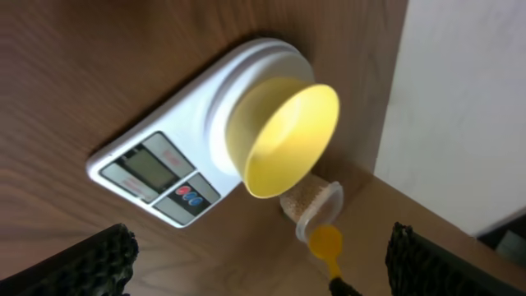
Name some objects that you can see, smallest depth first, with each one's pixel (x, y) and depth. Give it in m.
white digital kitchen scale: [175, 164], 0.241 m
yellow bowl: [278, 131], 0.290 m

